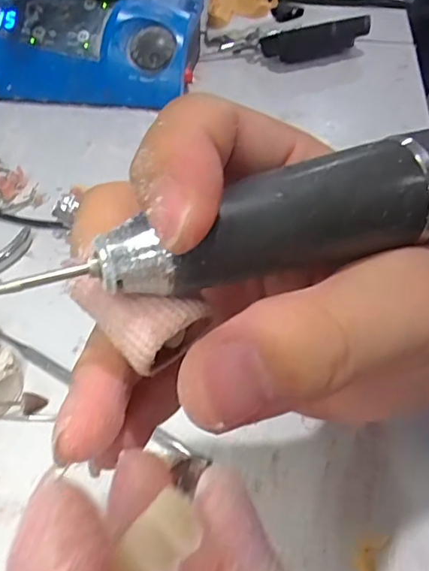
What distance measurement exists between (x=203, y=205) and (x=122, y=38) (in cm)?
45.1

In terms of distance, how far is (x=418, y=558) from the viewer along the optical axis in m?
0.220

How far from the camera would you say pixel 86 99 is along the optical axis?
1.650 ft

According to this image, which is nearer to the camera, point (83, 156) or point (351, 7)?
point (83, 156)

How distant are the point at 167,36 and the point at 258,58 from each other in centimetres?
13.5

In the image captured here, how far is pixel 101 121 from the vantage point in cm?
47.7

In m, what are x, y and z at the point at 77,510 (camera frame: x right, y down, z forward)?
(-0.016, 0.025, 0.061)

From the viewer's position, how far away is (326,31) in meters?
0.567

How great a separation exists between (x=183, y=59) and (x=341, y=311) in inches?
17.64

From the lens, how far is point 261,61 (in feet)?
1.905

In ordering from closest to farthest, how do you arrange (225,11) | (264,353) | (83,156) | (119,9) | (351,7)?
(264,353)
(83,156)
(119,9)
(225,11)
(351,7)

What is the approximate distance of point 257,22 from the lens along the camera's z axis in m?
0.616

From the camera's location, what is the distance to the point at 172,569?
0.067 m

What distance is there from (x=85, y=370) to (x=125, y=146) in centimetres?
35.3

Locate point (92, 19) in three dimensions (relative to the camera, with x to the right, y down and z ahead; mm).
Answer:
(-114, -249, 485)

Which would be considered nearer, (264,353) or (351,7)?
(264,353)

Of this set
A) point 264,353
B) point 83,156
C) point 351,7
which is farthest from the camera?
point 351,7

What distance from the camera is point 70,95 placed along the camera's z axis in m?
0.501

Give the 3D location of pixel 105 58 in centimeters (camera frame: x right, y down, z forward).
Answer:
(-10.1, -21.1, 48.4)

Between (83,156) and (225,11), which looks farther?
(225,11)

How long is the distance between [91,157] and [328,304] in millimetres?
371

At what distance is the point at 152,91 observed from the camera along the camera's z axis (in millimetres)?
489

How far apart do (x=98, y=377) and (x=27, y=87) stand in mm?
464
